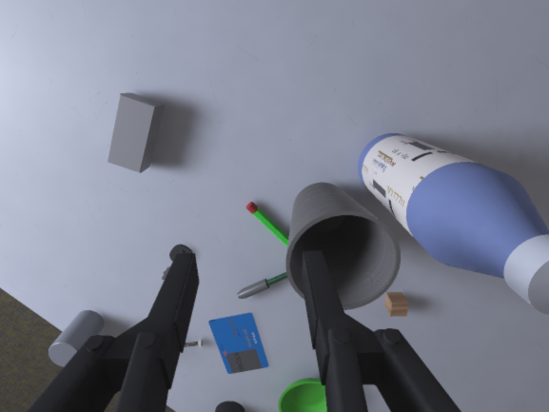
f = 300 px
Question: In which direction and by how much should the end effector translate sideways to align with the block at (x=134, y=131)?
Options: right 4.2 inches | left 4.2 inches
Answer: left 4.2 inches

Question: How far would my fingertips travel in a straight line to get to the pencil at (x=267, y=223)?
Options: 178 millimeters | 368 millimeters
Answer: 178 millimeters

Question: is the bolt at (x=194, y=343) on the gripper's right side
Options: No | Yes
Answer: No

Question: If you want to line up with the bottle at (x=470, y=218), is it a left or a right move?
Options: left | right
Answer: right

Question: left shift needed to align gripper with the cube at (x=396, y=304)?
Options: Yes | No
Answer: No

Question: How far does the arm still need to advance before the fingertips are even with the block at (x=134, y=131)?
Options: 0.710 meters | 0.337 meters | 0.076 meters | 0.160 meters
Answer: 0.160 meters

